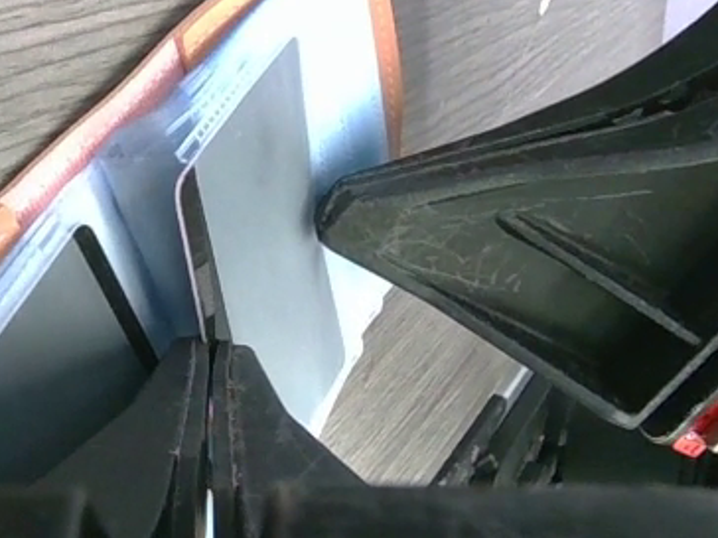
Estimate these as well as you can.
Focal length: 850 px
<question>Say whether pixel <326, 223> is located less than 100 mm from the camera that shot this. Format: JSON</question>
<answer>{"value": false}</answer>
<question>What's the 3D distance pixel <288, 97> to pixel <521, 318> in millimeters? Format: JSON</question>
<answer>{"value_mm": 70}</answer>
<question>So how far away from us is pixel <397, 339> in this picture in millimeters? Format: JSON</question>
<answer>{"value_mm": 258}</answer>
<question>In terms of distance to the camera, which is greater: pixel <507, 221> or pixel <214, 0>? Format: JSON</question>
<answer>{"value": "pixel <507, 221>"}</answer>
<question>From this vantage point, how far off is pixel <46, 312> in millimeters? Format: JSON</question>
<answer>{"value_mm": 117}</answer>
